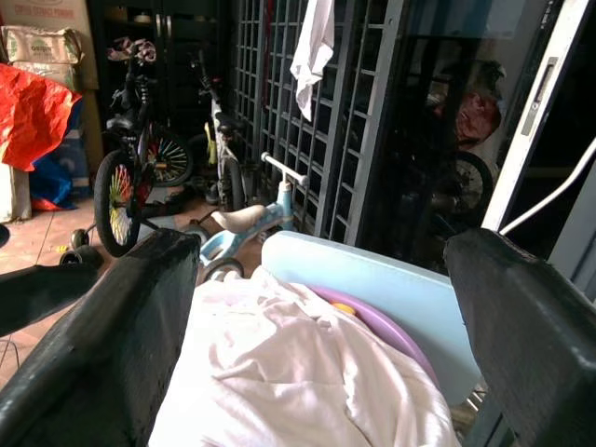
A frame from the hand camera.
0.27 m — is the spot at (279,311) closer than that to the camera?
no
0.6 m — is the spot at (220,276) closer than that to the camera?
no
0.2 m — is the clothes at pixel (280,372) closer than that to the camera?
no
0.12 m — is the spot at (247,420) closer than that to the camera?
no
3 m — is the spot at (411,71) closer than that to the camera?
yes
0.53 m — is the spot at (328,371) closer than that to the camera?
yes
